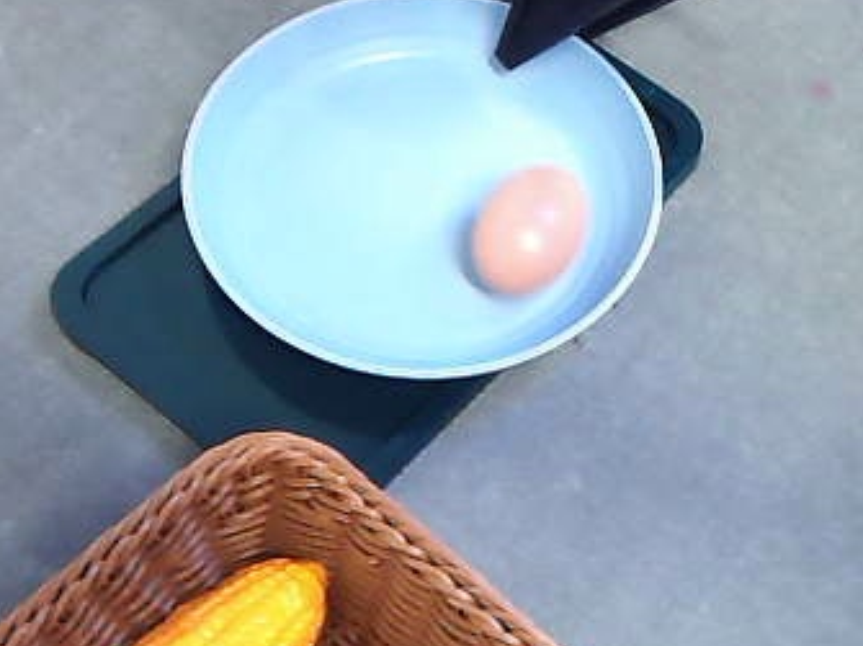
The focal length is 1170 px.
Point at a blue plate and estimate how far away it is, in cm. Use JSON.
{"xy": [349, 150], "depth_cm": 53.0}
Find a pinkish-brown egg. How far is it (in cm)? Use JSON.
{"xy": [531, 225], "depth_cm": 48.2}
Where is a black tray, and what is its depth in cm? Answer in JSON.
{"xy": [137, 302], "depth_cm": 49.4}
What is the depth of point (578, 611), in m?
0.45
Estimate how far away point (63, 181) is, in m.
0.52
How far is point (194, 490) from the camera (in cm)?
39.3
